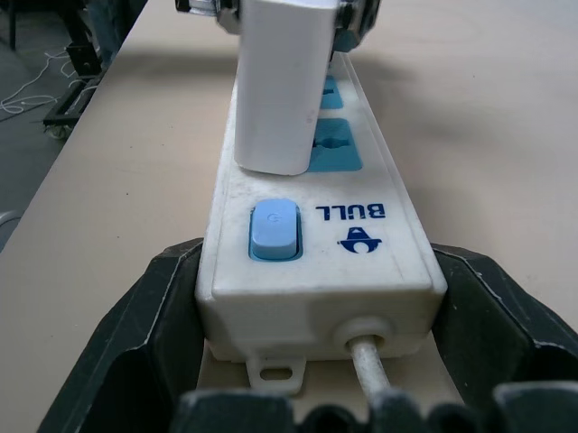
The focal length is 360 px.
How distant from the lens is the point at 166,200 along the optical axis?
0.15 metres

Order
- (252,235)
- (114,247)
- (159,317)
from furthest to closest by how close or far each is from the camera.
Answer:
1. (114,247)
2. (252,235)
3. (159,317)

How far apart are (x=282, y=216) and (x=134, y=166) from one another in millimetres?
115

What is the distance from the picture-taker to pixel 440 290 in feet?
0.26

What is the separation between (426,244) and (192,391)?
0.06m

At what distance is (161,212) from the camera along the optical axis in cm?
14.9

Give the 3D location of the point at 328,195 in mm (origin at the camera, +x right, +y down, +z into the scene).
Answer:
(12, -6, 101)

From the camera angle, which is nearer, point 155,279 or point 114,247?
point 155,279

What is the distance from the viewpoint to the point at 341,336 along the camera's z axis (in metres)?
0.09

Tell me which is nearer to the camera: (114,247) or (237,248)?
(237,248)

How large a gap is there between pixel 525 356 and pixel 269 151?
0.251 feet

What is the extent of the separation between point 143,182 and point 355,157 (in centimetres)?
10.1

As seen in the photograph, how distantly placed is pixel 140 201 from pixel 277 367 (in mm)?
97

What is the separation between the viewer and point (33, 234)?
0.458ft

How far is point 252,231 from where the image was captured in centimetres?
8.6

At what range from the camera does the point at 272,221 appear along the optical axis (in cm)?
8.9

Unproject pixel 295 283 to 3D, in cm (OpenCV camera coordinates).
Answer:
(0.3, 1.5, 7.9)

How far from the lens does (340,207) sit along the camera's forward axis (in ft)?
0.32

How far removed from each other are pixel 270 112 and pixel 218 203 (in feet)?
0.10

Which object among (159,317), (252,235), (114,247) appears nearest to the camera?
(159,317)

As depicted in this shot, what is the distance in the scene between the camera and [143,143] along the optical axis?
191 mm

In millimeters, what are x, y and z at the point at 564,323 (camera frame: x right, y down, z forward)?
(49, 19, 62)
